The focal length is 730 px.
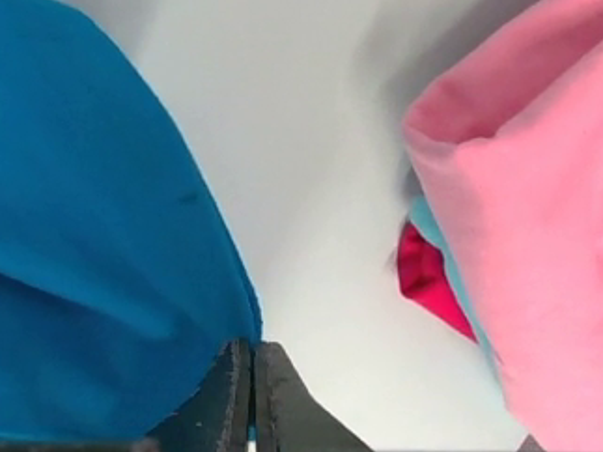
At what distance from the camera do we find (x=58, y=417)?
235 mm

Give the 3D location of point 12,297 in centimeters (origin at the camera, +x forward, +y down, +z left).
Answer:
(22.9, 2.3, 9.3)

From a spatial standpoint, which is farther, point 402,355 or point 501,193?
point 402,355

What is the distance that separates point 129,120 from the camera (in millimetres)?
212

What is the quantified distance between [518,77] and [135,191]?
0.448 feet

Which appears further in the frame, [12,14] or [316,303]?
[316,303]

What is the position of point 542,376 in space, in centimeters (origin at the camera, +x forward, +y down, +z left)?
(27.7, 5.6, -8.9)

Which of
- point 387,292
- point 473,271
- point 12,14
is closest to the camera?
point 12,14

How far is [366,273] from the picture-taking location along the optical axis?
1.014 feet

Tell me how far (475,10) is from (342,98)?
0.06m

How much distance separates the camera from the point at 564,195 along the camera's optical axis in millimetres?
242

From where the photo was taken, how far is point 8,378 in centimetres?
23.4

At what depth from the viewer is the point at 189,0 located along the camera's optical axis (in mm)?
233

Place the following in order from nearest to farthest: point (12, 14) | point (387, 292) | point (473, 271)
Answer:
point (12, 14)
point (473, 271)
point (387, 292)

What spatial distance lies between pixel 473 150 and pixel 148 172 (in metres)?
0.10

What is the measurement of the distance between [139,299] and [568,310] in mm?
150

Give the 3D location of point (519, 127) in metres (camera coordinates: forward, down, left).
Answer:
(0.227, -0.030, -0.066)

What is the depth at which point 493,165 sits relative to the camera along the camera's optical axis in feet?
0.74

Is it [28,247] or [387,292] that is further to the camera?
[387,292]

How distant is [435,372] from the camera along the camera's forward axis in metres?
0.35

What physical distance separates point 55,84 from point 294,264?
120 millimetres

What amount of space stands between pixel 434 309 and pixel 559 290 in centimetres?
6.2

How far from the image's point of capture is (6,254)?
8.63 inches
